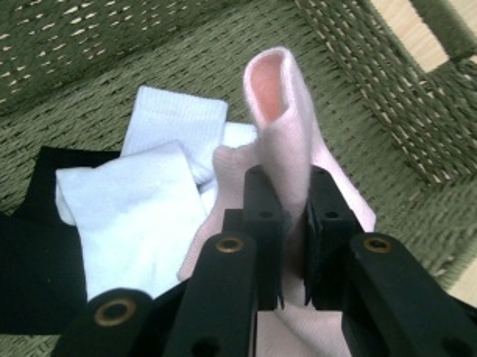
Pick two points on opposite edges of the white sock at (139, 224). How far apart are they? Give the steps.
Physical size ≈ 7.8 cm
Edge pixels: (82, 239), (201, 208)
Apparent size = sqrt((201 - 82)^2 + (239 - 208)^2) = 123 px
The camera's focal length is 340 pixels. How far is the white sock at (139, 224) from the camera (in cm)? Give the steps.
Depth = focal length * physical size / apparent size = 340 * 7.8 / 123 = 21.6 cm
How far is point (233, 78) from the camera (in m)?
0.297
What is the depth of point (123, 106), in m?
0.266
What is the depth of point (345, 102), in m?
0.322
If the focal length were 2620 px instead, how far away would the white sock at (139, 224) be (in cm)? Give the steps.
Depth = focal length * physical size / apparent size = 2620 * 7.8 / 123 = 166.1 cm
